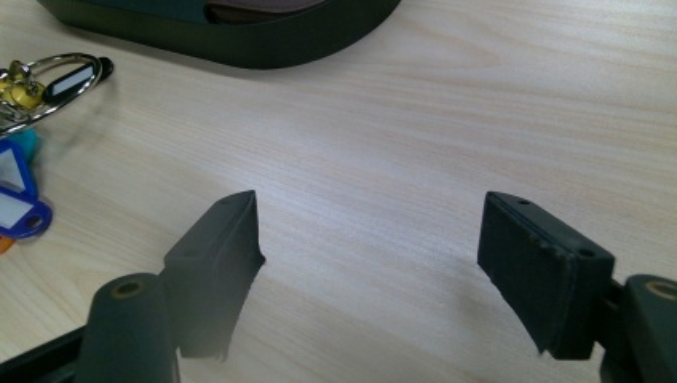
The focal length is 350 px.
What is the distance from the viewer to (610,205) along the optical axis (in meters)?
0.126

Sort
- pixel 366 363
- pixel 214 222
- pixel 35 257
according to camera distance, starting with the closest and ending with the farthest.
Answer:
1. pixel 214 222
2. pixel 366 363
3. pixel 35 257

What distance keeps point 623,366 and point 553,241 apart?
24mm

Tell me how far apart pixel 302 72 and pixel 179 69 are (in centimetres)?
7.7

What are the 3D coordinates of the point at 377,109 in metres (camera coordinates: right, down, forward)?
(0.019, -0.039, 0.162)

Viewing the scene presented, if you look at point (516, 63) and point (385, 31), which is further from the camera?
point (385, 31)

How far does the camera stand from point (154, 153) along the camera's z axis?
0.179 meters

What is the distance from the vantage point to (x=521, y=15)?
16.8 cm

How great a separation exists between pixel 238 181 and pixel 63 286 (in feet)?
0.308

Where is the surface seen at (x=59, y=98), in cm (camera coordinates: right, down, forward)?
(-16.8, -5.7, 20.8)

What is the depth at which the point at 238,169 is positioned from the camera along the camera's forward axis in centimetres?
16.4

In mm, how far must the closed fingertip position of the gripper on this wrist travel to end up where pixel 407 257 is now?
32

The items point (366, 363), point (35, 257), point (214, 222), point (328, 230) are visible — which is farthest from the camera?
point (35, 257)

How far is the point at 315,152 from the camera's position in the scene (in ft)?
0.523

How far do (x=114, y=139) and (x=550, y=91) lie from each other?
218 millimetres

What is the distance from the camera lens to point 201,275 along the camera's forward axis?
0.066 metres

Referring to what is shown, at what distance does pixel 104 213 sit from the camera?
17.0cm

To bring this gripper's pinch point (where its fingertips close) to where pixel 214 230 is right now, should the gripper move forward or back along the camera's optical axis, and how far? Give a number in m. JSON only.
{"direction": "back", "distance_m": 0.035}

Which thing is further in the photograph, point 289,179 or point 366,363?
point 289,179

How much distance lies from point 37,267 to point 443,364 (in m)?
0.187

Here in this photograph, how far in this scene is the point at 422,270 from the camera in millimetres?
130

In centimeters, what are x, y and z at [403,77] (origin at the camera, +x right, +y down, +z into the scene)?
(3.2, -5.5, 16.7)

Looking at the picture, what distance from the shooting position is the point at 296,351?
5.01 inches

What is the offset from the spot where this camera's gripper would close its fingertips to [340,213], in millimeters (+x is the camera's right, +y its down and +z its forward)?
(-7, 0, 33)

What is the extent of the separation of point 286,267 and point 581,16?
17.7 cm

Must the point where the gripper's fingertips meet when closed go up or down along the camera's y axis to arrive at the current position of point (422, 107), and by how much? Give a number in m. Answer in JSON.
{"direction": "up", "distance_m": 0.047}

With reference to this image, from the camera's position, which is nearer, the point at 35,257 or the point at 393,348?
the point at 393,348
